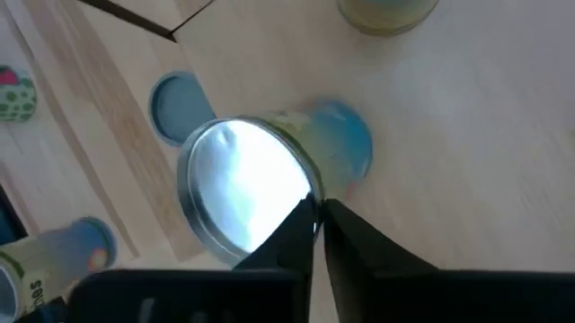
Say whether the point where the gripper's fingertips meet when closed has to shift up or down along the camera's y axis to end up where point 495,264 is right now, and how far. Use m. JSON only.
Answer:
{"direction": "down", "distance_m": 0.049}

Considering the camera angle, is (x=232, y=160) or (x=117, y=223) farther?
(x=117, y=223)

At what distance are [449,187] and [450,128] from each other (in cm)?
3.9

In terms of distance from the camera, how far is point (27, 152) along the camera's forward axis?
13.68 inches

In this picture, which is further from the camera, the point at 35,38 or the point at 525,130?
the point at 35,38

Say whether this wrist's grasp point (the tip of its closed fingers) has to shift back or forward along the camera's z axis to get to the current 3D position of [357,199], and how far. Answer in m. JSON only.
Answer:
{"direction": "forward", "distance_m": 0.101}

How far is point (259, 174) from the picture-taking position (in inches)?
4.65

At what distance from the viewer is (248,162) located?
0.388 feet

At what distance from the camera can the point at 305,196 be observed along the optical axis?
11.1 centimetres

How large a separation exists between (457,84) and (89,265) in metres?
0.372

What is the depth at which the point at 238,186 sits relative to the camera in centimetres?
12.3

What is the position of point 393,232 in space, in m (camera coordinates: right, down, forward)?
(0.073, 0.049, 0.207)

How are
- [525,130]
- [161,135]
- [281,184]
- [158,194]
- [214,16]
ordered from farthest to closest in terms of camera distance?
[158,194] → [161,135] → [214,16] → [525,130] → [281,184]

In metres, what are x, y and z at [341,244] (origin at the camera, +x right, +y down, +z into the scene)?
(0.013, 0.021, 0.076)

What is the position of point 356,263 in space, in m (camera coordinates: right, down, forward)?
(0.015, 0.022, 0.065)

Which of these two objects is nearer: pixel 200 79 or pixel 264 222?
pixel 264 222

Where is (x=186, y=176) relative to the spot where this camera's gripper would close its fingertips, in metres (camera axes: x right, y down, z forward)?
(-0.057, -0.013, 0.019)

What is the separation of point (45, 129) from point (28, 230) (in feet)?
0.446

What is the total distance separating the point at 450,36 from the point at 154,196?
0.299 m

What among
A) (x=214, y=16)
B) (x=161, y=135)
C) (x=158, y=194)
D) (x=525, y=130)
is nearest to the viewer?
(x=525, y=130)

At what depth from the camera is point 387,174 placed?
7.98 inches

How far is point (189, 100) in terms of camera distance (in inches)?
9.99

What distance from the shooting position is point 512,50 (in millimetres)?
174

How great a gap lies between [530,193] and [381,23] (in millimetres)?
142

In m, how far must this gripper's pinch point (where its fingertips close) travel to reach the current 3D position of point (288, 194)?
0.014

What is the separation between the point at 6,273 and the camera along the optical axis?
9.38 inches

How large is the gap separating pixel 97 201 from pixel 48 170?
0.078m
